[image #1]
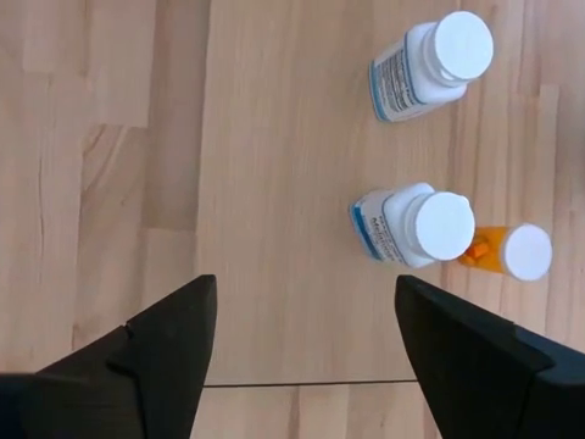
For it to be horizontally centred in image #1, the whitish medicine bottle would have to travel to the left.
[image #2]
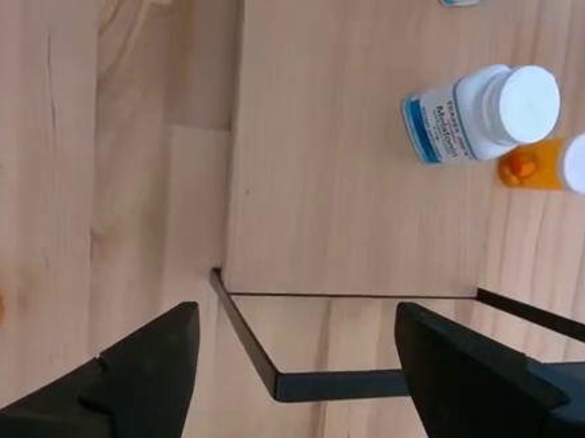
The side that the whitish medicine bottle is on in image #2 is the right.
